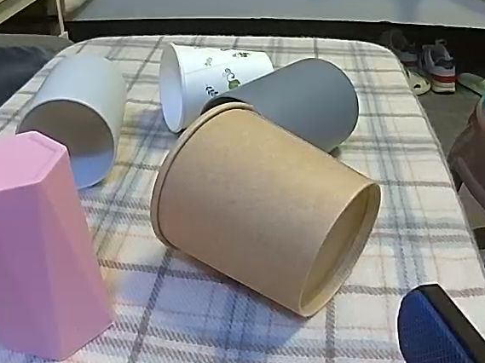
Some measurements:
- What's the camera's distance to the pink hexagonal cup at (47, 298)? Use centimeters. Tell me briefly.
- Somewhere near 22.1 cm.
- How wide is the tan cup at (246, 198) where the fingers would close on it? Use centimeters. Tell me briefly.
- Roughly 7.5 cm.
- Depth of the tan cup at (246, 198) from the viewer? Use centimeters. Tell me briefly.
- Around 23.5 cm.
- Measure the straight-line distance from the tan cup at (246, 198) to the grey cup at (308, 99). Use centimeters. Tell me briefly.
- 12.5 cm or so.
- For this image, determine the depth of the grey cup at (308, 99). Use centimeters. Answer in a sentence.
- It's 33.6 cm away.
